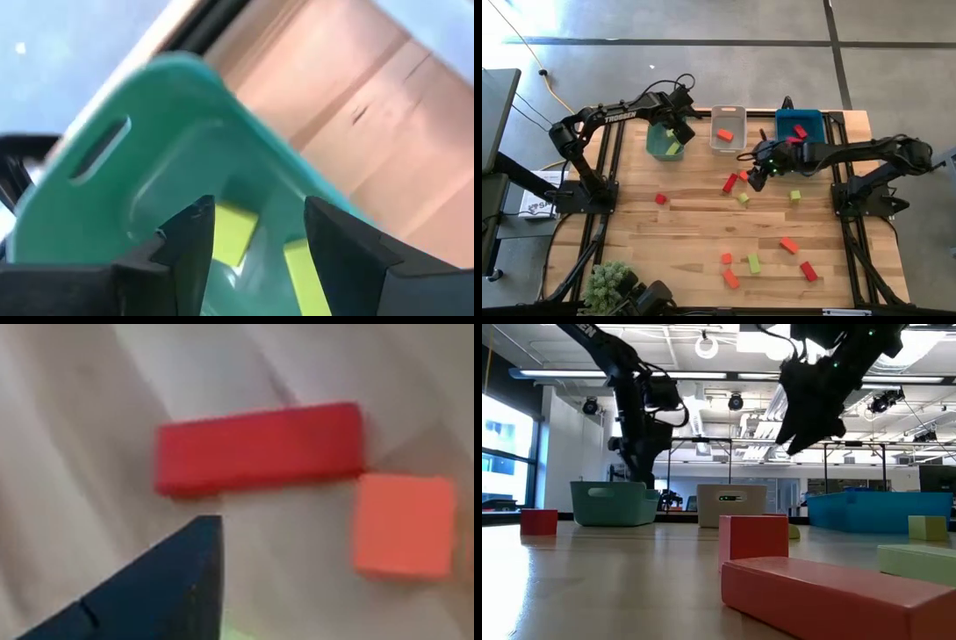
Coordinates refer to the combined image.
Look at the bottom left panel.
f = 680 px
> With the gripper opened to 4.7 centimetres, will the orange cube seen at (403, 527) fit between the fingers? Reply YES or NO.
YES
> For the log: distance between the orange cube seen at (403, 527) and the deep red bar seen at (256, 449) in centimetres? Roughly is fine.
6 centimetres
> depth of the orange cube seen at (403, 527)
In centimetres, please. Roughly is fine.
21 centimetres
